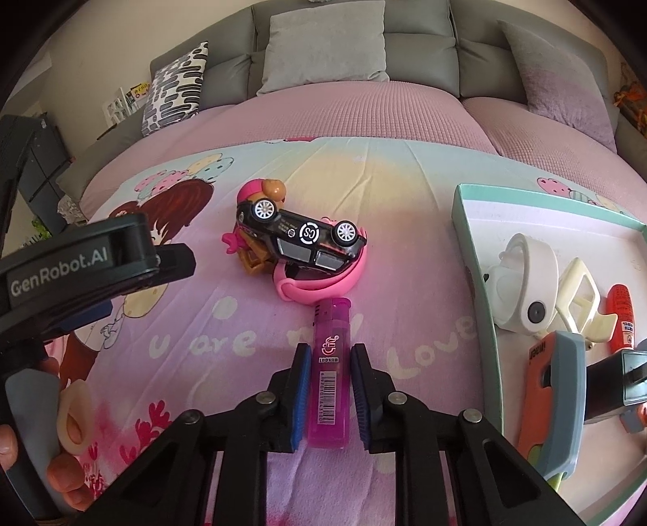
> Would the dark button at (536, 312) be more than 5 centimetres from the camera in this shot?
yes
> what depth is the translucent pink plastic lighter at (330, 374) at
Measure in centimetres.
11.2 centimetres
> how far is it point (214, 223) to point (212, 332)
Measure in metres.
0.108 metres
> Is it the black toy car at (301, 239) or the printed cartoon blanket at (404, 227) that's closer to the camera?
the black toy car
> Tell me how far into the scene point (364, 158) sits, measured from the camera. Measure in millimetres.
230 millimetres
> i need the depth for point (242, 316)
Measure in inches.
5.9 inches
